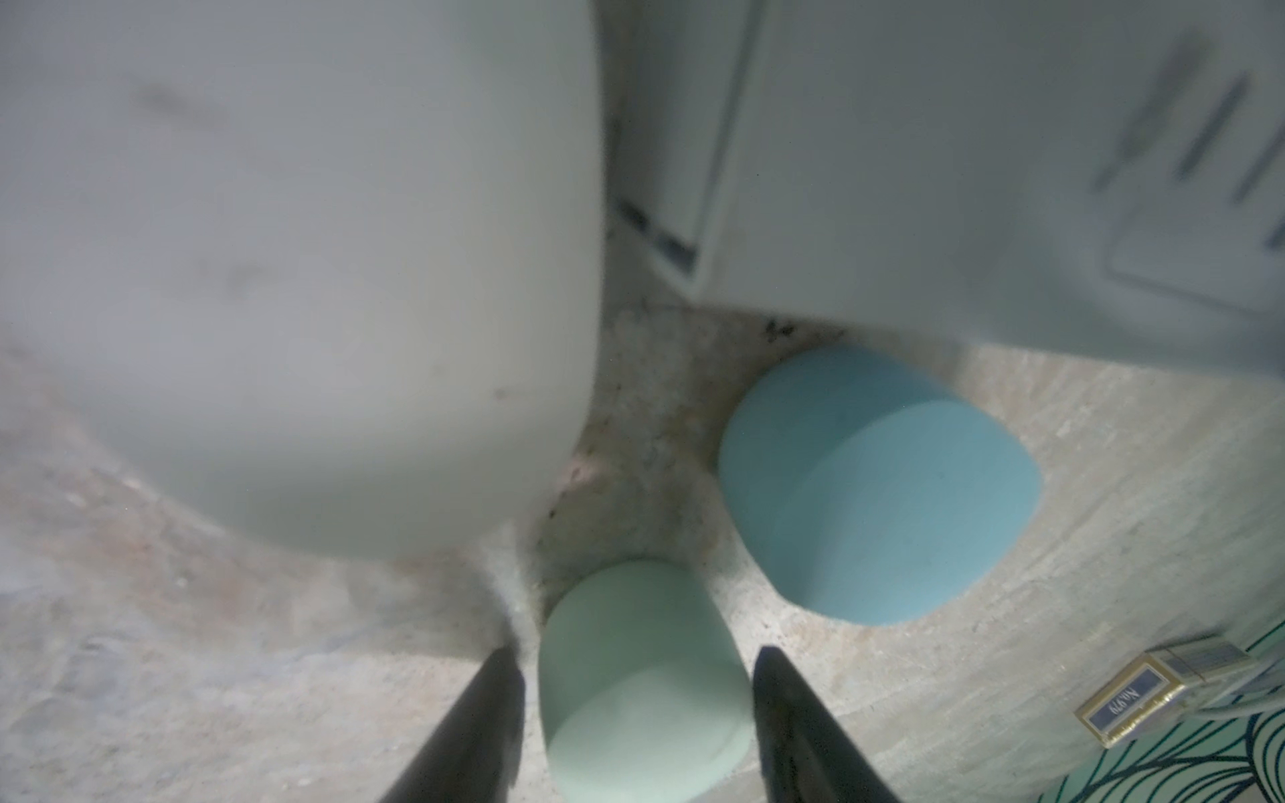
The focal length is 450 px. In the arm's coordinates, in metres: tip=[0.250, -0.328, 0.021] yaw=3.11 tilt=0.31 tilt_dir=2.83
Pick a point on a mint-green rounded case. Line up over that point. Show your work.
Mint-green rounded case: at (638, 680)
Where the gripper would land: (634, 664)
Offset right in the image ~ -0.004 m
Offset up in the image ~ 0.019 m, after correcting for the viewing angle (in raw pixels, the point is below the landing spot)
Image right, in the arm's axes = (cos(yaw), sin(yaw)) = (cos(3.11), sin(3.11)) = (-1.000, 0.032)
Image up, in the arm's axes = (-sin(yaw), cos(yaw)) = (-0.032, -1.000)
Move = offset right * image right + offset up * image up = -0.004 * (-1.000, 0.032) + 0.019 * (-0.032, -1.000) = (0.003, -0.019) m
Target = tip + move = (0.250, -0.328) + (0.003, -0.019) = (0.253, -0.347) m
Length of the move = sqrt(0.003**2 + (-0.019)**2) = 0.019 m
Lined up to begin with (within 0.02 m)? 0.019 < 0.02, so yes
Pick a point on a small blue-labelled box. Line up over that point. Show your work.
Small blue-labelled box: at (1140, 702)
Where the gripper would land: (634, 664)
Offset right in the image ~ 0.293 m
Offset up in the image ~ -0.170 m
Image right, in the arm's axes = (cos(yaw), sin(yaw)) = (cos(3.11), sin(3.11)) = (-1.000, 0.032)
Image up, in the arm's axes = (-sin(yaw), cos(yaw)) = (-0.032, -1.000)
Move = offset right * image right + offset up * image up = 0.293 * (-1.000, 0.032) + (-0.170) * (-0.032, -1.000) = (-0.288, 0.179) m
Target = tip + move = (0.250, -0.328) + (-0.288, 0.179) = (-0.038, -0.149) m
Length of the move = sqrt((-0.288)**2 + 0.179**2) = 0.339 m
Lined up to begin with (within 0.02 m)? 0.339 >= 0.02, so no
